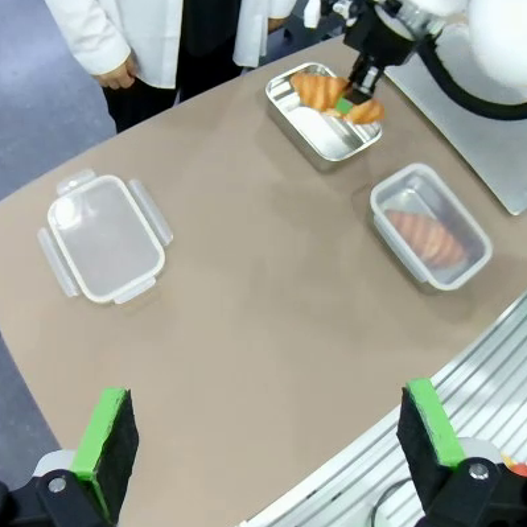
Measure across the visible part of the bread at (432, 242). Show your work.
Real size ~ 12.0 cm
Opposite edges: (401, 211), (454, 264)
Size in pixels = sqrt((454 - 401)**2 + (264 - 211)**2) = 75 px
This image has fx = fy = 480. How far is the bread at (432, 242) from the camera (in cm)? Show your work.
Depth = focal length * real size / size in pixels = 480 * 12.0 / 75 = 76.8 cm
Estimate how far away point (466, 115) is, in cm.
85.0
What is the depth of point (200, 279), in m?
0.68
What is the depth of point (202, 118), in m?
0.77
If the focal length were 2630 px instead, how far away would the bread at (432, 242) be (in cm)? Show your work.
Depth = focal length * real size / size in pixels = 2630 * 12.0 / 75 = 420.8 cm
